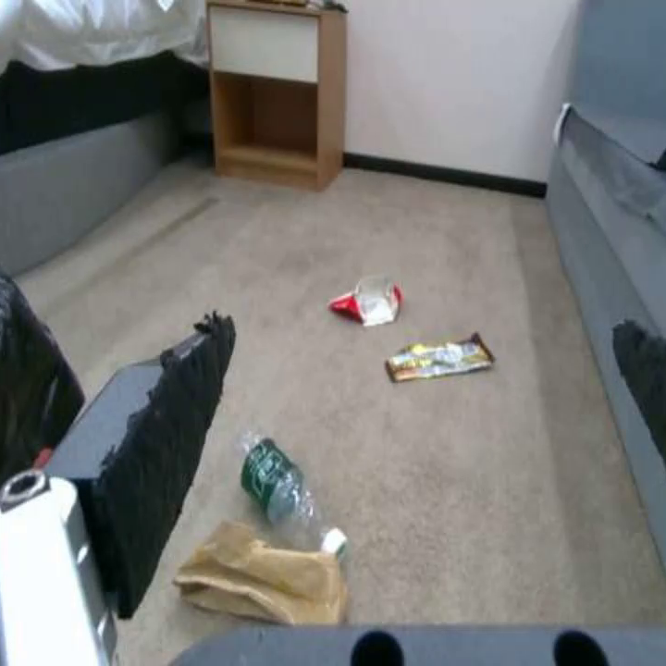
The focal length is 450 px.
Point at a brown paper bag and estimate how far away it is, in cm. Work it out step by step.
Location: (239, 576)
Edge pixels: (190, 558), (346, 595)
Apparent size = √((346 − 190)² + (595 − 558)²) = 160 px
Physical size ≈ 17.3 cm
Distance = focal length × physical size / apparent size = 450 × 17.3 / 160 = 48.7 cm
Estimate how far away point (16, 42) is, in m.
0.861
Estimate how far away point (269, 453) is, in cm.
56.1
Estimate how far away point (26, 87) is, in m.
0.955
